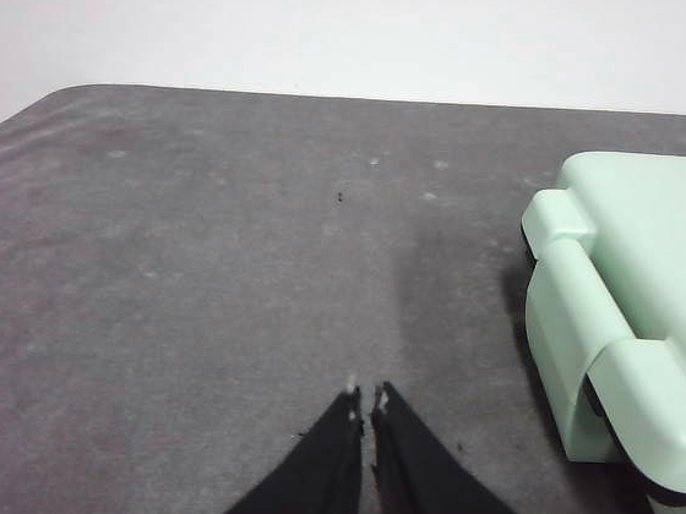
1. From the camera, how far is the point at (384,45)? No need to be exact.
It's 66 cm away.
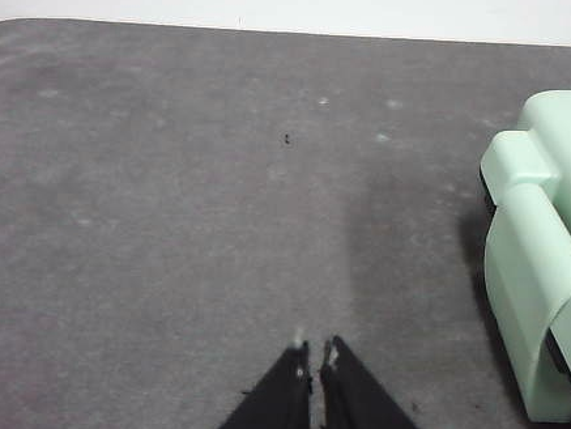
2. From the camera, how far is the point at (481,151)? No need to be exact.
It's 45 cm away.
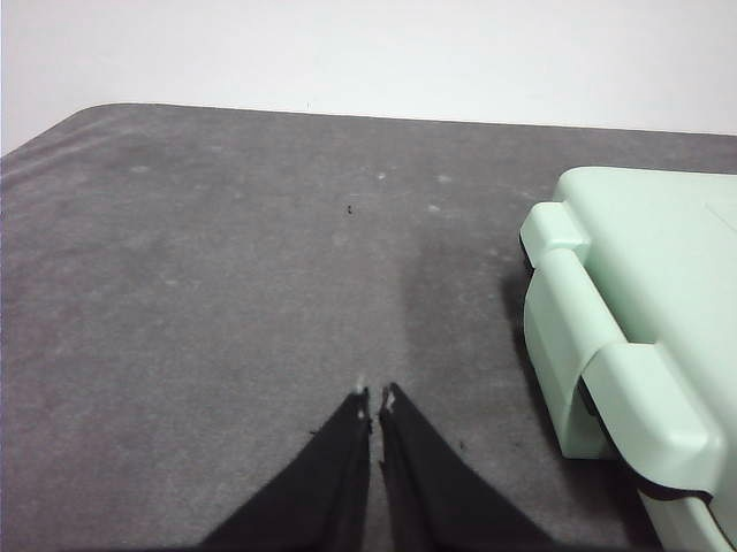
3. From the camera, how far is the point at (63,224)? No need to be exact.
It's 41 cm away.
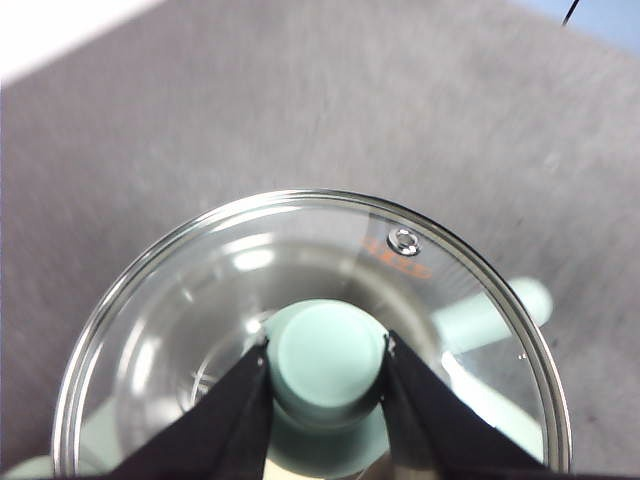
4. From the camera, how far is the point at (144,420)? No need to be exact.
It's 16 cm away.
